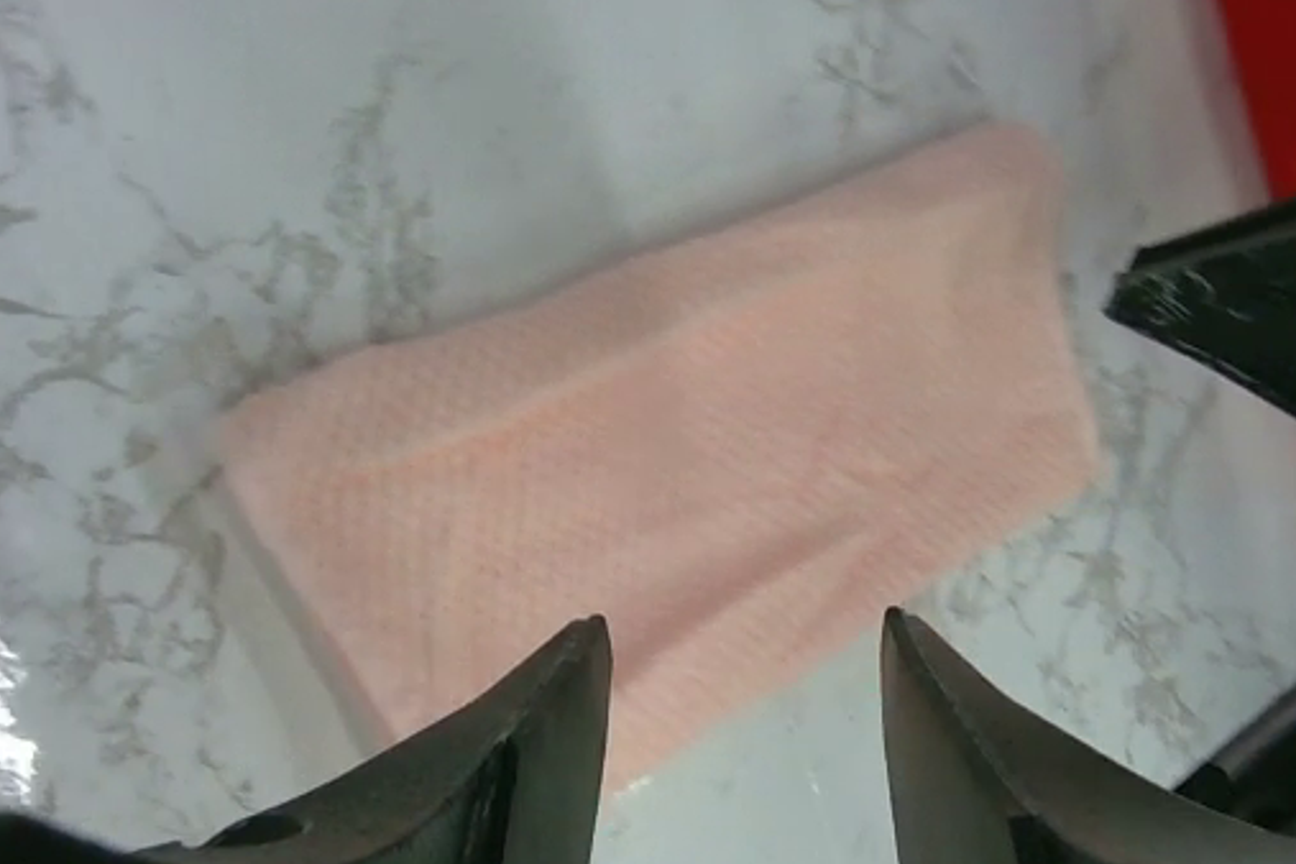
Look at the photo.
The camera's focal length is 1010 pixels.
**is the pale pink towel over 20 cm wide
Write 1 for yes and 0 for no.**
0

